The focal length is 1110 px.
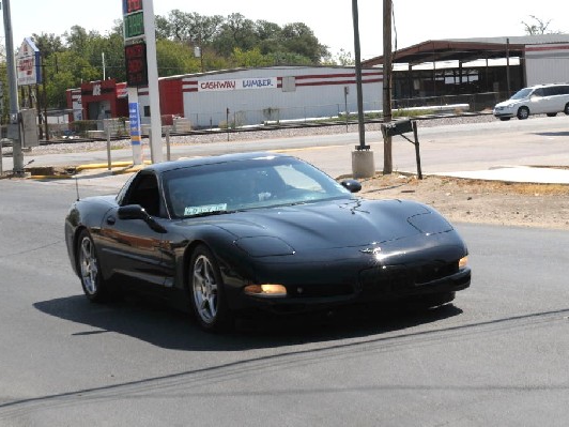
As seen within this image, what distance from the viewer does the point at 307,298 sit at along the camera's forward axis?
749cm

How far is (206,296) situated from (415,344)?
1.67 meters

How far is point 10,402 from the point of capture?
6.57 metres

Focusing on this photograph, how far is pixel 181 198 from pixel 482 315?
2594mm

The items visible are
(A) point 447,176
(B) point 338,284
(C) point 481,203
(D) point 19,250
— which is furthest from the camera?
(A) point 447,176

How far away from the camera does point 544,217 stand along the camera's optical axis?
1554cm

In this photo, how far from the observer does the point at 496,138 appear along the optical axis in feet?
123

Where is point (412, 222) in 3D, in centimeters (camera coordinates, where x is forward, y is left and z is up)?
(813, -94, -6)

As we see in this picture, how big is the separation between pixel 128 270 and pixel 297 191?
157cm

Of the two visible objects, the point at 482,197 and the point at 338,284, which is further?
the point at 482,197

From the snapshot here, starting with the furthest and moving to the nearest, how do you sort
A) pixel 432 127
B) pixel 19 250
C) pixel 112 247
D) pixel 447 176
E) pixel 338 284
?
1. pixel 432 127
2. pixel 447 176
3. pixel 19 250
4. pixel 112 247
5. pixel 338 284

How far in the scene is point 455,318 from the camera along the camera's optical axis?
26.1ft

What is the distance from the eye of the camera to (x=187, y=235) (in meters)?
8.21

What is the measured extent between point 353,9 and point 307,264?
1806 cm

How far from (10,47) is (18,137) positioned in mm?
3075

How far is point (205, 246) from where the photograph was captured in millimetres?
7921

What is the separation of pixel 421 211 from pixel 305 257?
1.32 metres

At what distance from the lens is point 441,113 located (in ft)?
239

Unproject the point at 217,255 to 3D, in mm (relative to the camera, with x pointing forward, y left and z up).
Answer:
(7726, 465, -290)

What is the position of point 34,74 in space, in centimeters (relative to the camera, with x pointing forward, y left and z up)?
(5241, 1180, 657)

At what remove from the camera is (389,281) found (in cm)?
757

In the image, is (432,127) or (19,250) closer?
(19,250)
